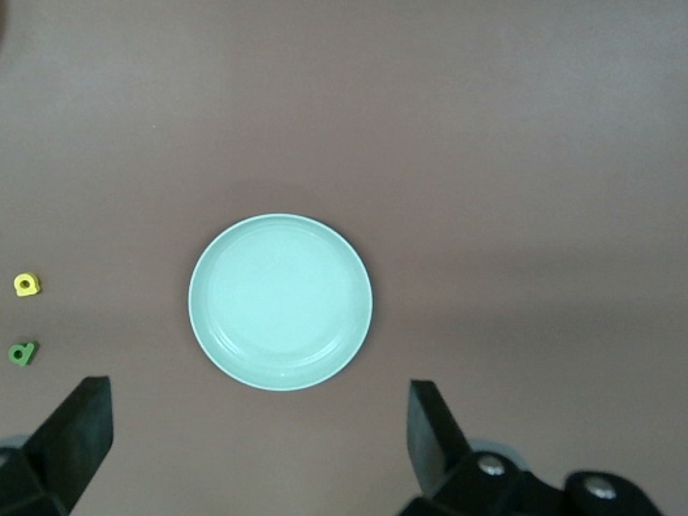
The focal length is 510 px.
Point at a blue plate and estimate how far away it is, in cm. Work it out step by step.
Position in the image: (282, 293)
Opposite edges: (189, 302), (372, 302)
Size in the image = 372 − 189 = 183 px
True size ≈ 19.9 cm
Depth = focal length × true size / size in the image = 510 × 19.9 / 183 = 55.5 cm
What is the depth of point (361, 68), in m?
0.533
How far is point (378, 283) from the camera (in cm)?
56.1
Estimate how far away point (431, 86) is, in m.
0.533
